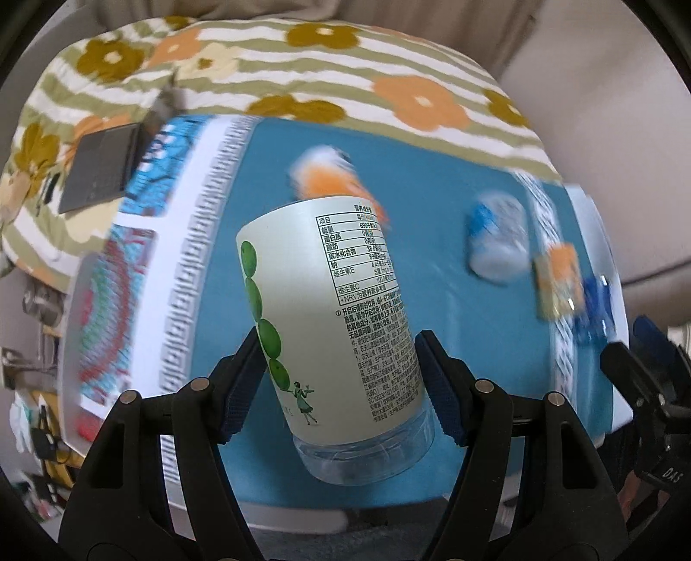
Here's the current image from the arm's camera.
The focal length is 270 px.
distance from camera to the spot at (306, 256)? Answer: Estimated at 8.3cm.
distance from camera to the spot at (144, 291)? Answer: Estimated at 19.7cm.
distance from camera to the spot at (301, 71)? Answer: Estimated at 60.3cm.
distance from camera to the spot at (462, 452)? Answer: Estimated at 19.2cm.
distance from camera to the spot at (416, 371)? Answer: Estimated at 9.3cm.
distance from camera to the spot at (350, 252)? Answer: Estimated at 8.6cm.
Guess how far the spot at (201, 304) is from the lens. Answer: Close to 20.5cm.
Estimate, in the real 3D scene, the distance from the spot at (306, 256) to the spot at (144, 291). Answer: ~21.0cm
